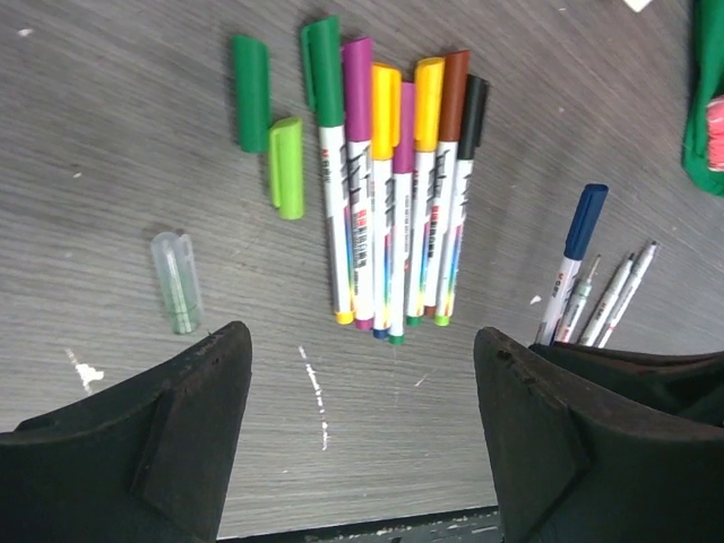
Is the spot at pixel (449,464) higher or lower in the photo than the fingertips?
lower
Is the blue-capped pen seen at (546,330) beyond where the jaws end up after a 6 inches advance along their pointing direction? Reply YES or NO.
NO
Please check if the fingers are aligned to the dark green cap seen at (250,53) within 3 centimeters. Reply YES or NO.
NO
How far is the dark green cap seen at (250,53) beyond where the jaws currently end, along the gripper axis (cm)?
about 9.1 centimeters
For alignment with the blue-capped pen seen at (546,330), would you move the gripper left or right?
right
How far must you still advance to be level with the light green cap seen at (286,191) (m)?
about 0.076 meters
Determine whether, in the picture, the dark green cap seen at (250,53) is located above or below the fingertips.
above
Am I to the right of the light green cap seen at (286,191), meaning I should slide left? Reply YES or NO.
YES
